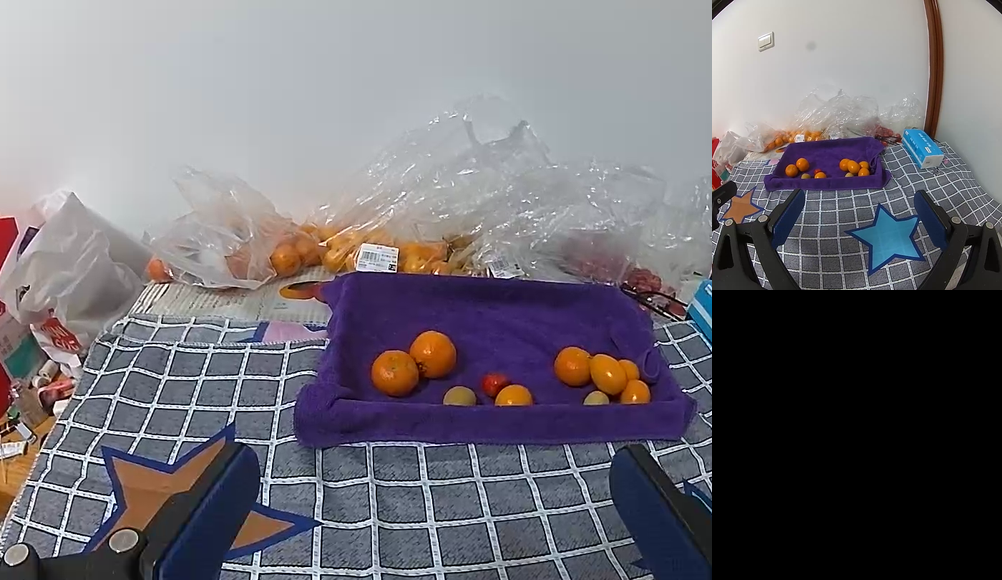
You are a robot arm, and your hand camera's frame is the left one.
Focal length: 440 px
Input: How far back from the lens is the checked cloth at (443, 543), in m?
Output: 0.264 meters
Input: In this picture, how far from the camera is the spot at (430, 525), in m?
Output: 0.278 meters
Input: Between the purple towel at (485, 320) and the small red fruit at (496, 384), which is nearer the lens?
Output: The small red fruit
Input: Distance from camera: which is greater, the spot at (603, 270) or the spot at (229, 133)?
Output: The spot at (229, 133)
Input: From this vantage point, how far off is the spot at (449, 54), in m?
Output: 0.516 meters
